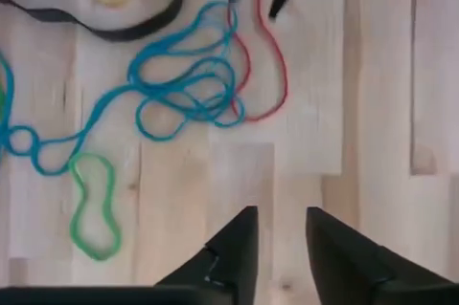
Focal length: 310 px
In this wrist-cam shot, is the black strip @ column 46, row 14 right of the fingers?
no

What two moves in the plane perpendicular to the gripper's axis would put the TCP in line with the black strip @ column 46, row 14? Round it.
6 inches to the left, 3 inches up

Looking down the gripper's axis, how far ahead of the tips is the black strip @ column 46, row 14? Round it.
approximately 5 inches

